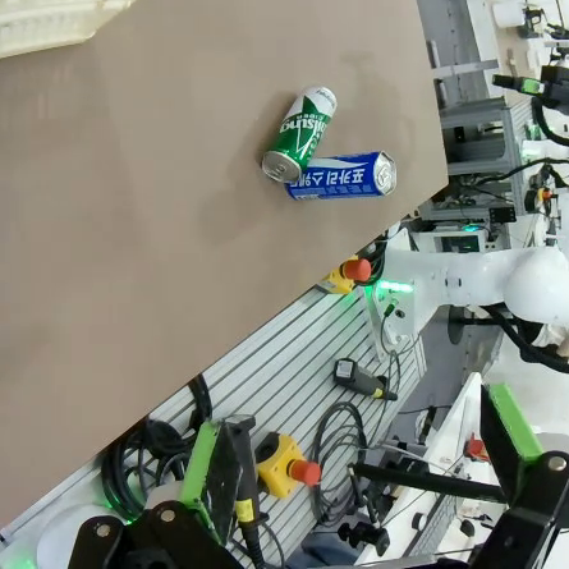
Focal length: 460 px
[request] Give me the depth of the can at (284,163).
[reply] around 0.514m
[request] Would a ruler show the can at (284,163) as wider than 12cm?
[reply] no
